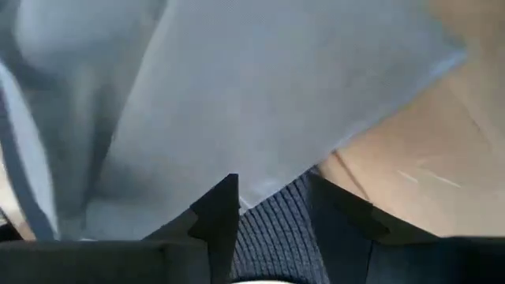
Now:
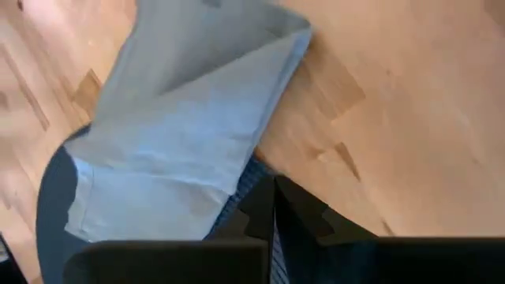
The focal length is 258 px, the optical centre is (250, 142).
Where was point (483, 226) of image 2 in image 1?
[419, 117]
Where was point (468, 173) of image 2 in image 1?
[402, 52]
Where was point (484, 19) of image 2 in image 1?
out of view
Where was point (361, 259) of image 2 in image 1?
on the gripper
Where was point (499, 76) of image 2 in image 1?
out of view
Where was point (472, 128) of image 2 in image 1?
out of view
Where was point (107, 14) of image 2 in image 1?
out of view
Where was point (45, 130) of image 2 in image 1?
out of view
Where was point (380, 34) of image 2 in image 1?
out of view
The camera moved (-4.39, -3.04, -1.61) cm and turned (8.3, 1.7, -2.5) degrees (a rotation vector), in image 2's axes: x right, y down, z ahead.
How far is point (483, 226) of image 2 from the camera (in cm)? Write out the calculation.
Same point in image 1: (419, 117)
Lens distortion: small
With the camera's turn undone = (419, 117) rotated by (-8.3, -1.7, 2.5) degrees = (408, 162)
Shift in x = 408 - 483 = -75 px
Pixels from centre = 408 - 250 = 158 px
Depth = (focal length * move right - pixels from centre * move ahead) / shift = (258 * (-4.39) - 158 * (-1.61)) / (-75) = (-1132.62 - (-254.38)) / (-75) = -878.24 / (-75) = 11.7 cm
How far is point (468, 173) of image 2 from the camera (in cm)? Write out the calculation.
Same point in image 1: (402, 52)
Lens distortion: small
With the camera's turn undone = (402, 52) rotated by (-8.3, -1.7, 2.5) degrees = (389, 99)
Shift in x = 389 - 468 = -79 px
Pixels from centre = 389 - 250 = 139 px
Depth = (focal length * move right - pixels from centre * move ahead) / shift = (258 * (-4.39) - 139 * (-1.61)) / (-79) = (-1132.62 - (-223.79)) / (-79) = -908.83 / (-79) = 11.5 cm
